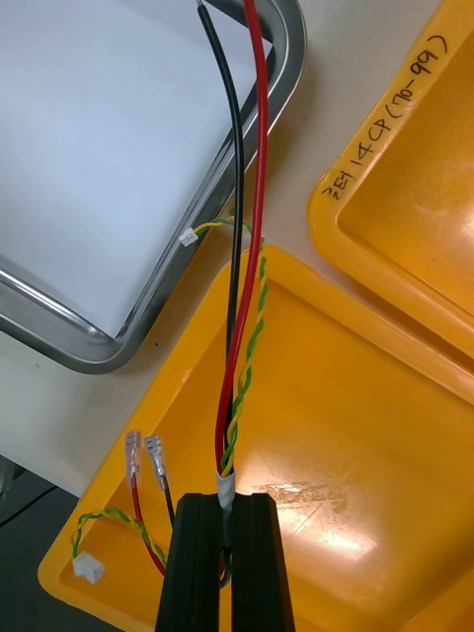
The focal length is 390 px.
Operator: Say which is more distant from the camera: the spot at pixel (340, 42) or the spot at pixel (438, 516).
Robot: For the spot at pixel (340, 42) versus the spot at pixel (438, 516), the deeper object is the spot at pixel (438, 516).
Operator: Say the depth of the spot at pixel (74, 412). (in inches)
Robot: Relative to the camera, the spot at pixel (74, 412) sits at a depth of 12.5 inches.
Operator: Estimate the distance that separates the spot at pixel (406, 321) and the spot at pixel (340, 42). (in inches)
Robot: distance from the spot at pixel (406, 321) to the spot at pixel (340, 42) is roughly 6.5 inches
